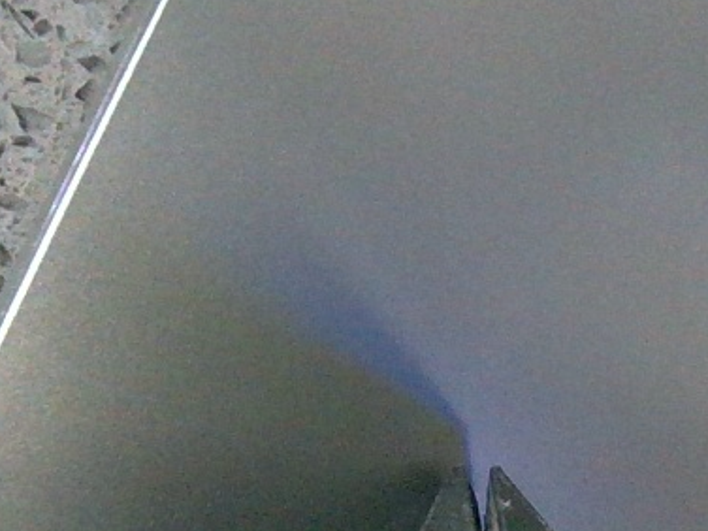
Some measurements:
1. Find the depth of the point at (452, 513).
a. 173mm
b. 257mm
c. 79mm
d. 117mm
c.
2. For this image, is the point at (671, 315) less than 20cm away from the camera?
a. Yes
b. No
a.
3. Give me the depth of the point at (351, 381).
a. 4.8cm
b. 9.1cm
b.
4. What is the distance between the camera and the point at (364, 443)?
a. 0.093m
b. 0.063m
a.
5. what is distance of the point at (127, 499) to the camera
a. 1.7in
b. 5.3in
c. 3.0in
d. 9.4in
c.
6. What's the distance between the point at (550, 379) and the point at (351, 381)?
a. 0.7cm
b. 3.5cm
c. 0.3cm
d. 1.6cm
b.
